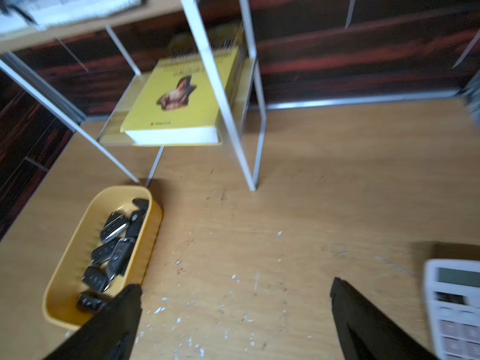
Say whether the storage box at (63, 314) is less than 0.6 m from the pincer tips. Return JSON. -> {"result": true}
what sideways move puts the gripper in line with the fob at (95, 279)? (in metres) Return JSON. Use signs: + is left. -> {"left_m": 0.283}
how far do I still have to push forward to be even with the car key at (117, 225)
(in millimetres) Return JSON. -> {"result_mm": 296}
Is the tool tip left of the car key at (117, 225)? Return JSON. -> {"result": false}
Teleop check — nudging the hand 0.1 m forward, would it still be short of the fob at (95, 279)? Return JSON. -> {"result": true}
